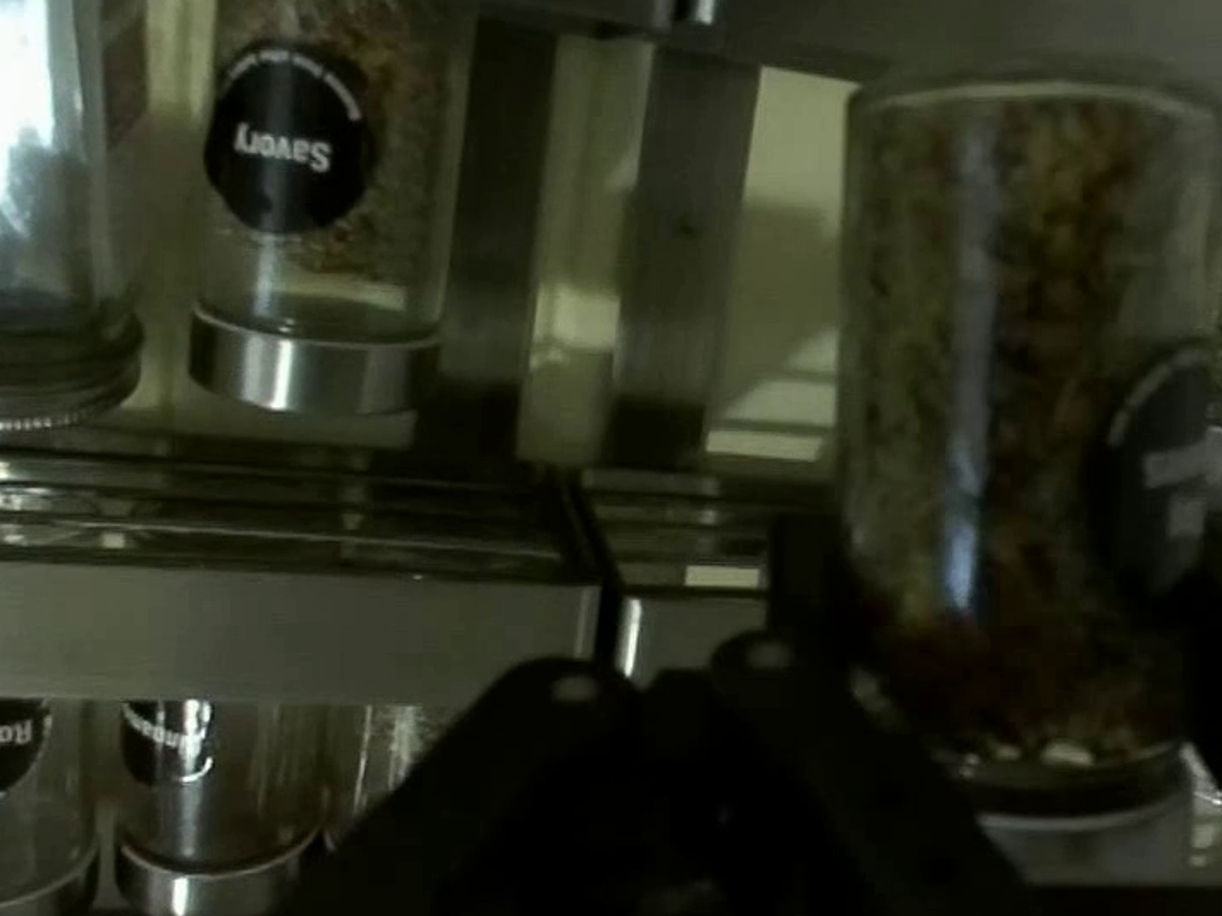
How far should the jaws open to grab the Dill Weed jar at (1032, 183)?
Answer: I'd estimate 1.6 inches.
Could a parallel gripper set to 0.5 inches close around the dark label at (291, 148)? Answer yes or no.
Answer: no
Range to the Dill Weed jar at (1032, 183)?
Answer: The Dill Weed jar at (1032, 183) sits about 5.3 inches away.
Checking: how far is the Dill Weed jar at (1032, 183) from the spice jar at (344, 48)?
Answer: ~5.1 inches
